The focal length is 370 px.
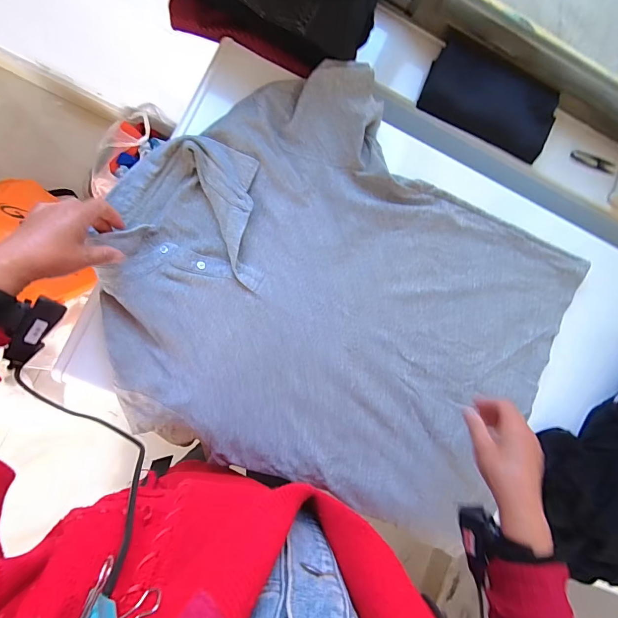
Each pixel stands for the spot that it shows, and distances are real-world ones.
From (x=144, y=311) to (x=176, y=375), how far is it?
0.097 meters

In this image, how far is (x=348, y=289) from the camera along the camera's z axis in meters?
0.567

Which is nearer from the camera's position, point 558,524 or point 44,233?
point 44,233

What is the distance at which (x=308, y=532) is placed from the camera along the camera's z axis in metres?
0.320

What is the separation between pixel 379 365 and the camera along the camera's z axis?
1.862 ft

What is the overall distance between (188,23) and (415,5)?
37.2cm

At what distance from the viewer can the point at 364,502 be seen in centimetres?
55.4

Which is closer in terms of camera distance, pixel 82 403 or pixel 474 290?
pixel 474 290

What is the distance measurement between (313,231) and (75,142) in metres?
1.352

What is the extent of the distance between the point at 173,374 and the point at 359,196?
376mm

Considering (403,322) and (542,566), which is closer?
(542,566)

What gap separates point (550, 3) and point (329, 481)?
2.293 m

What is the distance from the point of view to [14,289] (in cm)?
35.3

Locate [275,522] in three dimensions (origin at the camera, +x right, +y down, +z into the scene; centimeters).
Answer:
(-2.3, 14.5, 25.2)

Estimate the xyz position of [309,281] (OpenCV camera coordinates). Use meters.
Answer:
(0.000, -0.041, 0.556)

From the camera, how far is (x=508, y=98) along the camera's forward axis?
663mm

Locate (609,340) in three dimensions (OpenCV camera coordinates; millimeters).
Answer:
(537, 56, 675)

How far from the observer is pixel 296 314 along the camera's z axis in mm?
549

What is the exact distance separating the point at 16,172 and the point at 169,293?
132.6 cm

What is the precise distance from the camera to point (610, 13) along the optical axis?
1777 millimetres

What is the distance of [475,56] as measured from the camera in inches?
25.51

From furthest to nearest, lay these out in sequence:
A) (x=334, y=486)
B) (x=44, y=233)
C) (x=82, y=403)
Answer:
(x=82, y=403), (x=334, y=486), (x=44, y=233)

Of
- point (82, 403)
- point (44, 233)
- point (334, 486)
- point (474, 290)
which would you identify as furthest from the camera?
point (82, 403)
